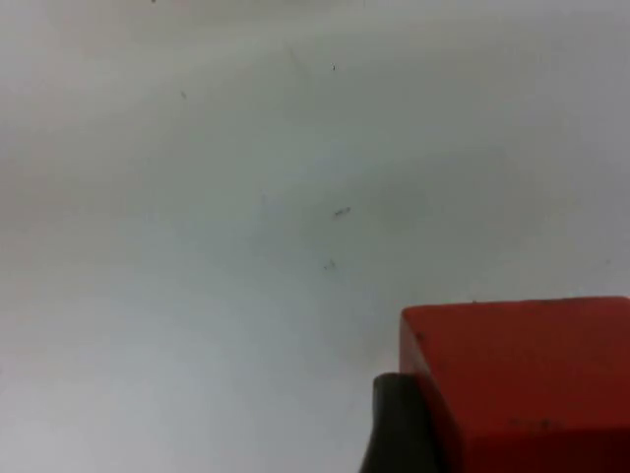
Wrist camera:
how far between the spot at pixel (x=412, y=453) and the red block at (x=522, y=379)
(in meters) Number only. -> 0.023
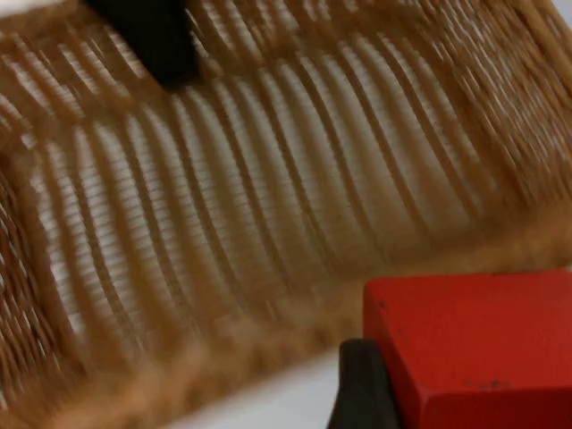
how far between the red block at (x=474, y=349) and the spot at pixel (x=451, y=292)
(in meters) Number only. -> 0.023
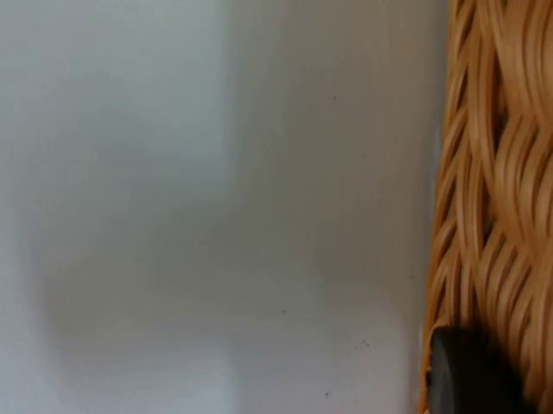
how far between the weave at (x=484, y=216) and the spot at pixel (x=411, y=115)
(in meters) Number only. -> 0.032
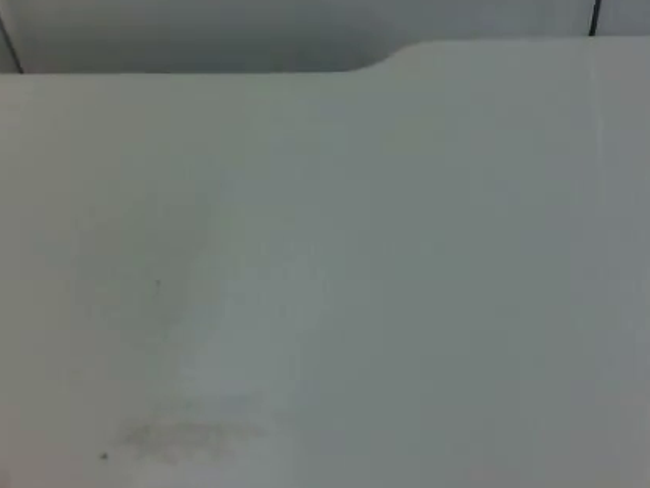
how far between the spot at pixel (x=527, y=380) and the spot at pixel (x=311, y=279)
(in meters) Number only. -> 0.129
